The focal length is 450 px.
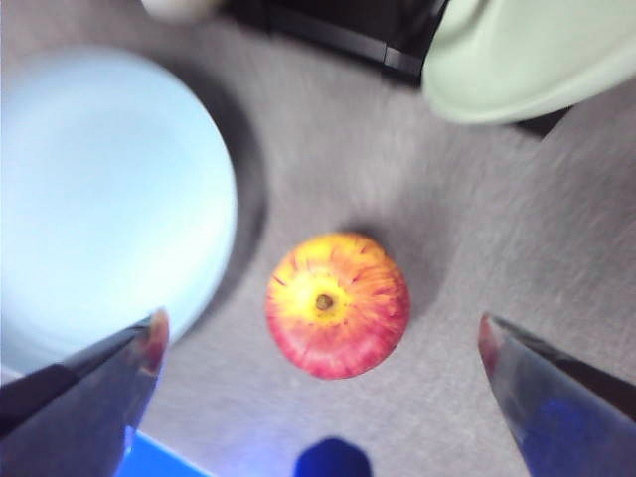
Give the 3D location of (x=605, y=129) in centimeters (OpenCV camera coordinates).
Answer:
(15.8, -6.1, 25.5)

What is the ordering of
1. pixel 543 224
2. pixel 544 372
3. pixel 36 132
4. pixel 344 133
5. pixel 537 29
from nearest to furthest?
1. pixel 544 372
2. pixel 537 29
3. pixel 543 224
4. pixel 344 133
5. pixel 36 132

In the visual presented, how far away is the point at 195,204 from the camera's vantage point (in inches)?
11.11

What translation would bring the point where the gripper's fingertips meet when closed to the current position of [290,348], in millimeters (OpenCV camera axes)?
(-16, 25, 72)

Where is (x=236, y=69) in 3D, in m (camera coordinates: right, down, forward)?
(-0.059, -0.110, 0.295)

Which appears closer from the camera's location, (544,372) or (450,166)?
(544,372)

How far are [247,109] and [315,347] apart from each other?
0.540ft

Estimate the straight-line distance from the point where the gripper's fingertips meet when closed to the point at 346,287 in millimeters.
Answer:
70

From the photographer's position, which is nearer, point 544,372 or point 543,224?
point 544,372

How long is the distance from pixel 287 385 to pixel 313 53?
207mm

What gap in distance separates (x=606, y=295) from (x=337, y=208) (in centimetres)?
15.6

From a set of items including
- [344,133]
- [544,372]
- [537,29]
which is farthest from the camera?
[344,133]

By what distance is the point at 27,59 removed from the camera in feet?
1.042

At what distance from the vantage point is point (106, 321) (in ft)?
0.914

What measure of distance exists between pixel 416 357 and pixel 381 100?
155mm

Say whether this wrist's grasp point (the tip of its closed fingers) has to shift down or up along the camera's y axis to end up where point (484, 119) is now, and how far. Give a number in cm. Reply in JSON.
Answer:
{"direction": "up", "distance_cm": 7.2}

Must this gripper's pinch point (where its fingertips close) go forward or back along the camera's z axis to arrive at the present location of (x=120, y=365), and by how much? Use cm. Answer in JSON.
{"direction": "back", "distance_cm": 4.8}

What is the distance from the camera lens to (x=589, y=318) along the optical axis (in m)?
0.244

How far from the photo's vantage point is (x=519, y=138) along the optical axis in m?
0.261

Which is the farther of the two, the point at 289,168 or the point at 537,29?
the point at 289,168

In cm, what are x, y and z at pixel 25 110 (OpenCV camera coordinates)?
(-20.9, -8.8, 31.2)

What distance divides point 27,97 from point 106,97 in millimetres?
63

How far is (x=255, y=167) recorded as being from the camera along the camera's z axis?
28.4 cm

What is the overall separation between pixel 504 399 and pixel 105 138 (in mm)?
291

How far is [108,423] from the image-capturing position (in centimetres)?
8.0

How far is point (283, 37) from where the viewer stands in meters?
0.284

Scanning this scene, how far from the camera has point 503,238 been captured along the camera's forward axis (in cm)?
25.6
